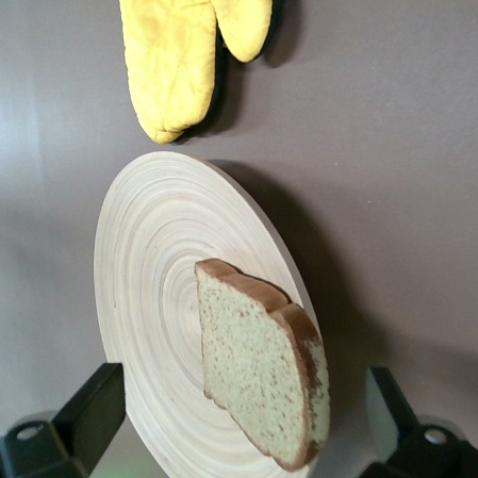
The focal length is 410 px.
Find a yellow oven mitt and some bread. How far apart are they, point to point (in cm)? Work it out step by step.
Yellow oven mitt: pixel (172, 6), depth ≈ 30.2 cm
Bread: pixel (265, 368), depth ≈ 24.5 cm
Difference across the image ≈ 25.7 cm
Depth difference = 30.2 - 24.5 = 5.7 cm
Straight-line distance = √(difference across the image² + depth difference²) = √(25.7² + 5.7²) = 26.3 cm
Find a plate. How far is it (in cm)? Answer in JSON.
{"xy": [175, 212], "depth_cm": 34.3}
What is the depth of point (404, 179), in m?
0.232
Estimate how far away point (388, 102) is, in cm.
23.2
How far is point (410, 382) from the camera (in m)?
0.247
